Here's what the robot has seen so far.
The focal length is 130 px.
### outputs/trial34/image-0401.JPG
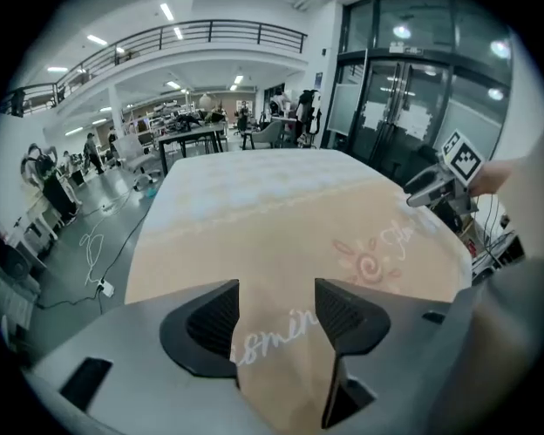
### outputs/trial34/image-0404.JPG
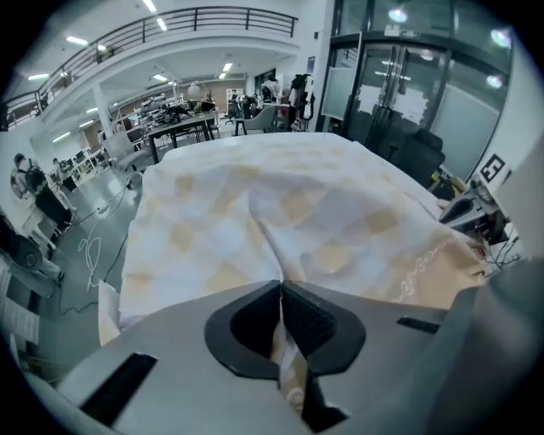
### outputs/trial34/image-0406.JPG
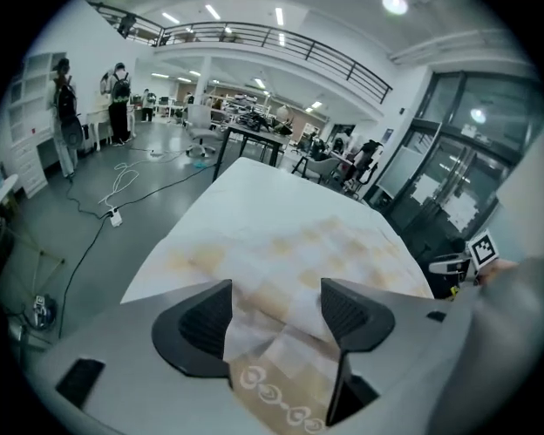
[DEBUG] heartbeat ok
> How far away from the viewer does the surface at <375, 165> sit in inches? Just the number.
97.0
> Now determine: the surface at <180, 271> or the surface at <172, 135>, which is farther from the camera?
surface at <172, 135>
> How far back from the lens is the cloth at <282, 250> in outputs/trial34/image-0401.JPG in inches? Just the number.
6.4
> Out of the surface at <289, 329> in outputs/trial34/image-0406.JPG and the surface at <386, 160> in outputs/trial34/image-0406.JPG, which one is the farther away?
surface at <386, 160> in outputs/trial34/image-0406.JPG
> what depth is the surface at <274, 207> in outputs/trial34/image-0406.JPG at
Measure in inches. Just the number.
11.1
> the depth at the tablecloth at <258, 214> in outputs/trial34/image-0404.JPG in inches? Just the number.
5.9
